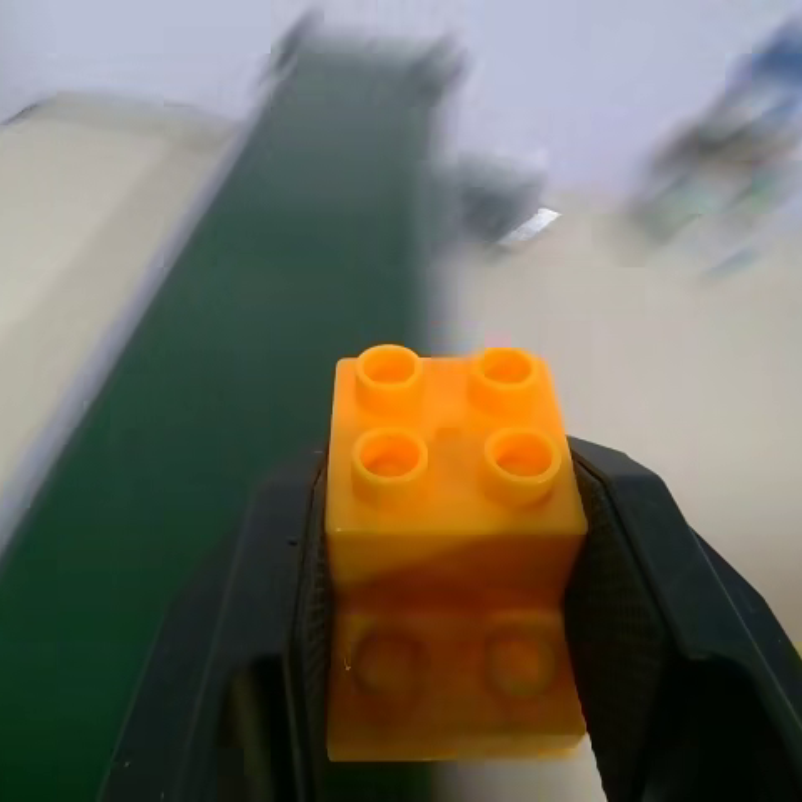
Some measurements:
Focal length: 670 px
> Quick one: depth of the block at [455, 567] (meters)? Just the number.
0.08
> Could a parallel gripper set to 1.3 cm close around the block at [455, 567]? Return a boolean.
False
